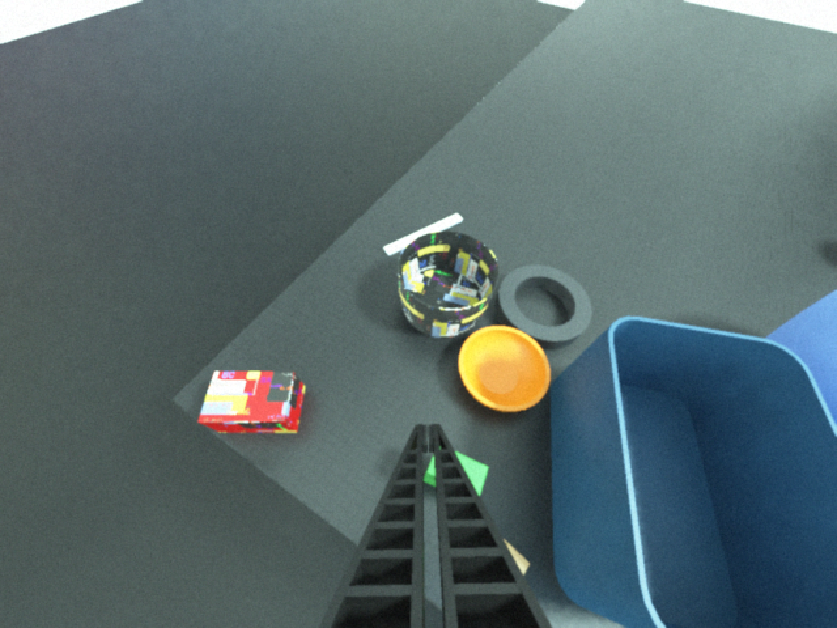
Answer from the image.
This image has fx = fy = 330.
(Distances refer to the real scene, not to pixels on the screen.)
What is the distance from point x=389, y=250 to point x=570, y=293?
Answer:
25.1 centimeters
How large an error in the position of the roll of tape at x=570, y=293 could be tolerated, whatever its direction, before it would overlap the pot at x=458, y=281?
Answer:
1.4 centimeters
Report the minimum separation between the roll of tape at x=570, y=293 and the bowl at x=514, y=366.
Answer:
0.6 centimeters
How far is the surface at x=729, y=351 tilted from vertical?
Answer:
0°
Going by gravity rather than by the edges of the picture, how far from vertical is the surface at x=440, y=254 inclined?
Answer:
5°
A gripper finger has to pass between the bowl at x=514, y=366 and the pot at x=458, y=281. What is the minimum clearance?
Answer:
1.3 centimeters
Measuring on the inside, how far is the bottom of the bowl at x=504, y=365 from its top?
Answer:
2.8 centimeters
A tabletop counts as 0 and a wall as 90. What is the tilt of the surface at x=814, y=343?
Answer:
87°
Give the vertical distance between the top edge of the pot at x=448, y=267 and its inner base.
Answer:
6.7 centimeters
